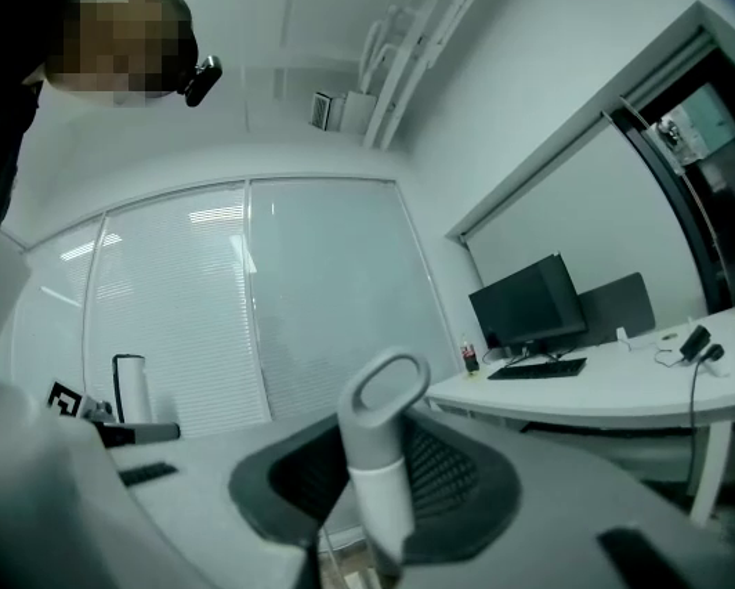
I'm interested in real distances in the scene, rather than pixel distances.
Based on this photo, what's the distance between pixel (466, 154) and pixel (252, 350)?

181.6 cm

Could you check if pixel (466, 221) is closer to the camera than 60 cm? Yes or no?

no

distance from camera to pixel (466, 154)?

123.0 cm

